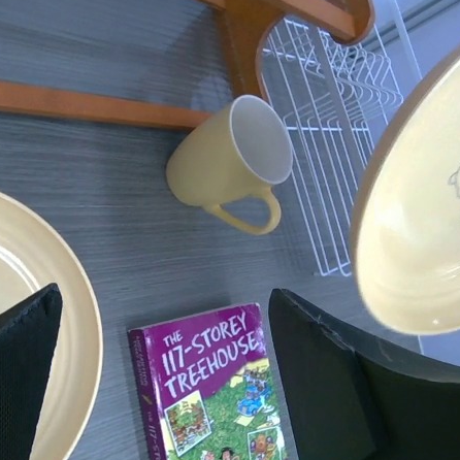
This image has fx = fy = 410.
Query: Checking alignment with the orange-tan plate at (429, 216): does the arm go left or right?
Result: Right
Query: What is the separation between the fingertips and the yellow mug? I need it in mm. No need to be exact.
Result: 198mm
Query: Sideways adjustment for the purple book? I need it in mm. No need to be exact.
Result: 25mm to the right
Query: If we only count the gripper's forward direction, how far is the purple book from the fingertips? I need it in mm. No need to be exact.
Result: 58mm
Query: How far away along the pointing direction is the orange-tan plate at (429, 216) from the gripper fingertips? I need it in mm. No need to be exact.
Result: 80mm
